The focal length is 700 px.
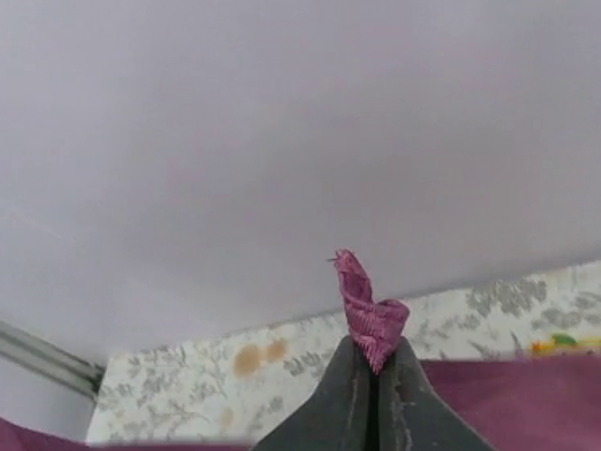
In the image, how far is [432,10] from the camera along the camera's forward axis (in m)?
0.436

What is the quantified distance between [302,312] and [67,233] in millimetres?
254

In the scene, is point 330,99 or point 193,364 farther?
point 193,364

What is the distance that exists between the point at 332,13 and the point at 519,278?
337mm

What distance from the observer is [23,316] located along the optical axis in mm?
849

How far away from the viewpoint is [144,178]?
1.992ft

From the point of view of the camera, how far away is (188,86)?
51.5 cm

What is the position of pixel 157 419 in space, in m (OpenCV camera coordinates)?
(-0.165, 0.228, 0.830)

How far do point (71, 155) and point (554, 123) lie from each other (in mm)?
382

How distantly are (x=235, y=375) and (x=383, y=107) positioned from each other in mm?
410

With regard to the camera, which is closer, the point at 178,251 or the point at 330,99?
the point at 330,99

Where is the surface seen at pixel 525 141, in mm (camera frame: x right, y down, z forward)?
(170, -63, 516)

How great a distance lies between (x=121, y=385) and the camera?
2.955ft

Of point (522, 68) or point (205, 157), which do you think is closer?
point (522, 68)

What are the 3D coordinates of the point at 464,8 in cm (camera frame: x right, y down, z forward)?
(10.2, -13.4, 43.1)

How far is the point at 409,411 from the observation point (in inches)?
3.82

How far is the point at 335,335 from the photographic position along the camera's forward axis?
746mm

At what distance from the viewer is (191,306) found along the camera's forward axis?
78.7 centimetres

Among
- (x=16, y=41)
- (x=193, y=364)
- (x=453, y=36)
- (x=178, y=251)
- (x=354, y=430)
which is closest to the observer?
(x=354, y=430)

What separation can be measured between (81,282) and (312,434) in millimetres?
718

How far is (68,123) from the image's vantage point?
0.562m

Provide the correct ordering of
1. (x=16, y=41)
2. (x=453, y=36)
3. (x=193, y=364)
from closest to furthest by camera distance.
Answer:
1. (x=453, y=36)
2. (x=16, y=41)
3. (x=193, y=364)

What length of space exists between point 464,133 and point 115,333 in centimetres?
52.9
